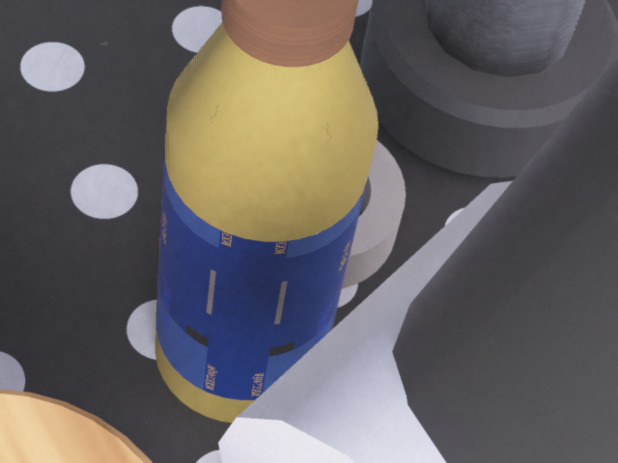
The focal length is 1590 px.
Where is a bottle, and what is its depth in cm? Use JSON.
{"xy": [259, 198], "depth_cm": 37.3}
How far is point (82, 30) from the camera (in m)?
0.545
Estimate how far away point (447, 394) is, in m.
0.265
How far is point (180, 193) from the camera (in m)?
0.390
